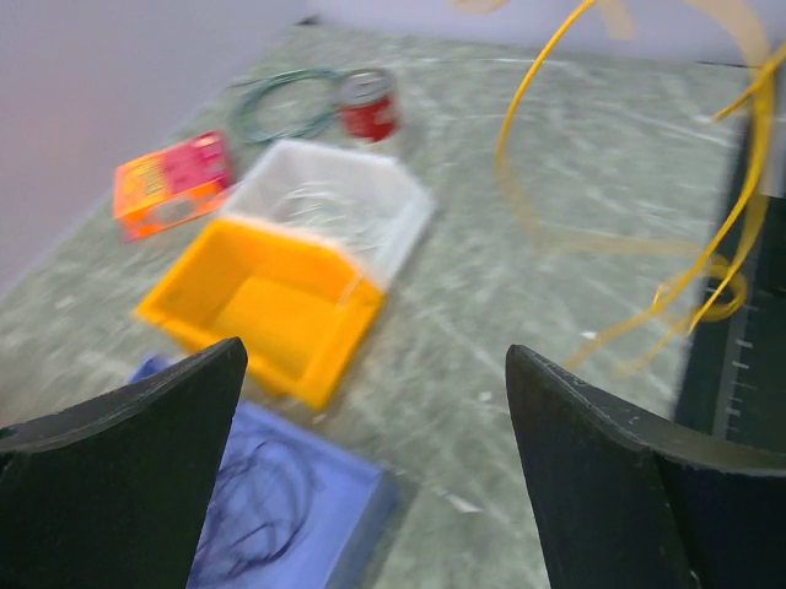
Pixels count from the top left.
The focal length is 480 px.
If I'm looking through this camera, how far away is the red can? Answer in a sentence. The image puts the red can at a depth of 0.511 metres.
Are my fingertips within 0.23 metres of the yellow bin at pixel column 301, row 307? True or false? False.
Is the target, the red can, left or right of where the fingers are? Answer in a sentence. The side of the gripper that the red can is on is the left.
